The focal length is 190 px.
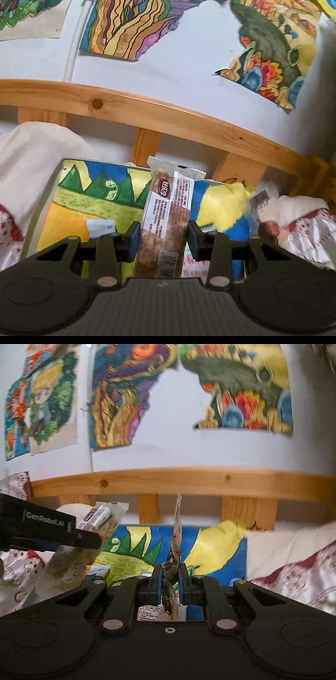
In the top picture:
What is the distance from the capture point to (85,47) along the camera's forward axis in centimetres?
30.1

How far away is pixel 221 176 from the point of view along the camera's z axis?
0.40 meters

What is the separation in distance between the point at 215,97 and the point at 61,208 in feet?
1.19

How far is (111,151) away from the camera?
1.181ft

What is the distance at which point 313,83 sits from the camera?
365 mm

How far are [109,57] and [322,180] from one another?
2.021 ft

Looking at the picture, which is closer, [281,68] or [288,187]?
[281,68]

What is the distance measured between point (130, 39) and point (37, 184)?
1.021ft

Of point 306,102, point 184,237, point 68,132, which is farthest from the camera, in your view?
point 306,102

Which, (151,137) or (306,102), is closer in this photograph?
(151,137)

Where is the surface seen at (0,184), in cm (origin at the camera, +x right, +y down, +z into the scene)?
(-25.0, 2.1, 20.4)

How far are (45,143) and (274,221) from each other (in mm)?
448

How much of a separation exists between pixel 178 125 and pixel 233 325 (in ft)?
1.07

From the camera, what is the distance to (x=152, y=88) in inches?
14.31

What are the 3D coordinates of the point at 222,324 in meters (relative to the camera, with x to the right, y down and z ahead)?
(0.015, 0.042, 0.038)

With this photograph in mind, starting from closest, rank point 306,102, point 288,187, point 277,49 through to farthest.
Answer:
point 277,49 → point 306,102 → point 288,187

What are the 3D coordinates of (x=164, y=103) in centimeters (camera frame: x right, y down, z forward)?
(-0.6, -11.4, 32.4)

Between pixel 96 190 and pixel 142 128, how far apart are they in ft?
0.44

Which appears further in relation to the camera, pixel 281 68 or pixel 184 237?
pixel 281 68

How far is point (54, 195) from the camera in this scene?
26.5 cm

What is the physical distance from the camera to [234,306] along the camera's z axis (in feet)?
0.15

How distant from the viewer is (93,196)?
0.29 m

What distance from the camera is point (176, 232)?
0.448ft
